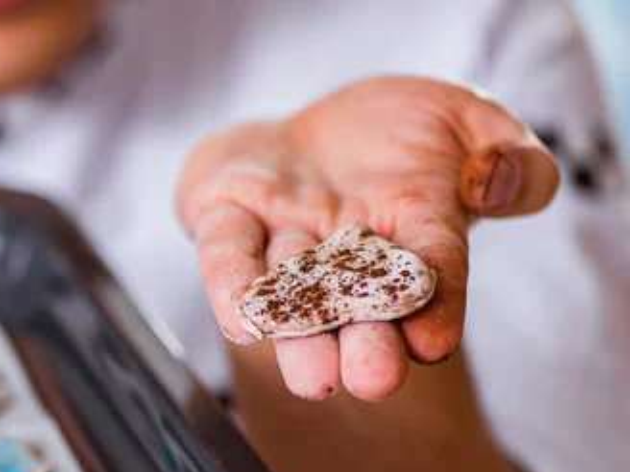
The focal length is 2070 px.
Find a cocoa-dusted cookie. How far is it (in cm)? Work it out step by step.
Position in the image: (339, 286)
Endpoints: (239, 309), (429, 267)
Apparent span = √((429 − 239)² + (309 − 267)²) = 195 px
Physical span ≈ 5.5 cm
Depth = focal length × physical span / apparent span = 2070 × 5.5 / 195 = 58.4 cm
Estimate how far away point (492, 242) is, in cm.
94.9
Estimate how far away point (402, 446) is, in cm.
72.8
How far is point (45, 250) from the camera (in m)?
0.842
